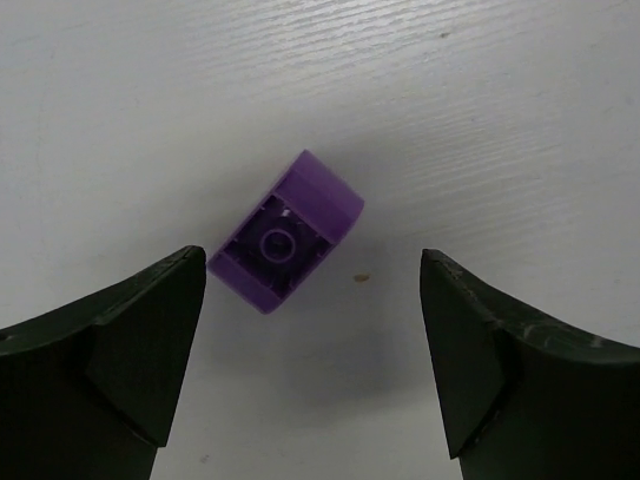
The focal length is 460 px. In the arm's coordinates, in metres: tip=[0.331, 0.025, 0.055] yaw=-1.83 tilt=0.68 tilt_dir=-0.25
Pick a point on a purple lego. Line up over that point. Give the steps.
Purple lego: at (310, 209)
Going straight down, the gripper lands at: (313, 238)
Gap right in the image ≈ -0.001 m
Gap up in the image ≈ 0.011 m
Image right, in the arm's axes = (cos(yaw), sin(yaw)) = (cos(-1.83), sin(-1.83)) = (-0.256, -0.967)
Image up, in the arm's axes = (-sin(yaw), cos(yaw)) = (0.967, -0.256)
Move = gap right × image right + gap up × image up = -0.001 × (-0.256, -0.967) + 0.011 × (0.967, -0.256) = (0.011, -0.002) m
Target = tip + move = (0.331, 0.025) + (0.011, -0.002) = (0.342, 0.023) m
Distance to move = √(0.011² + (-0.002)²) = 0.011 m
Already lined up (within 0.02 m)? 0.011 < 0.02, so yes
